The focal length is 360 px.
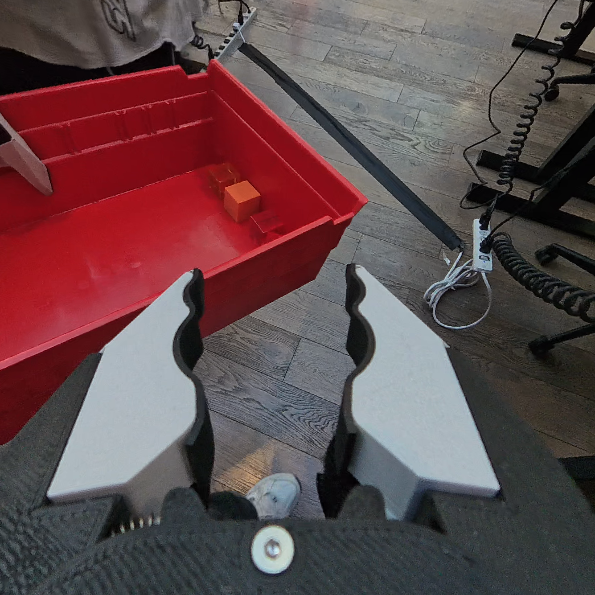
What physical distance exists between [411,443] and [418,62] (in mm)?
2378

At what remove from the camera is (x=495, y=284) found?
4.455ft

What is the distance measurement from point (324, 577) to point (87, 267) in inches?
12.50

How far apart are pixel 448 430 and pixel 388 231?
1.43 m

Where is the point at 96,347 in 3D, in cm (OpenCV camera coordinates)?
(-10.9, 2.8, 18.8)

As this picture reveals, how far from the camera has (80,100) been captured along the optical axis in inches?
11.19

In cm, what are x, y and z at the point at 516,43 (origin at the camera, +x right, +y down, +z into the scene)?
(121.6, -140.8, 208.1)

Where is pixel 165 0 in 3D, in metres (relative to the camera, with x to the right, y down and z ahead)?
(-0.206, -0.459, 0.551)

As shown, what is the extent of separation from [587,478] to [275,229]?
0.85m

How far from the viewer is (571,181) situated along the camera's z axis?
1.33m

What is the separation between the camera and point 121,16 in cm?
52.2

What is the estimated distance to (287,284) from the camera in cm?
29.2

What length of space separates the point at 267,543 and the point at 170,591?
0.01 m

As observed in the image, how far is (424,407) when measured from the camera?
77 mm

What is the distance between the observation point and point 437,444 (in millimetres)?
70

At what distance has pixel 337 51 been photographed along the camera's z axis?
1.98 m

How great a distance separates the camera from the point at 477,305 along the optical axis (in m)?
1.31

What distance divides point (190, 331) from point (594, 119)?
1762mm
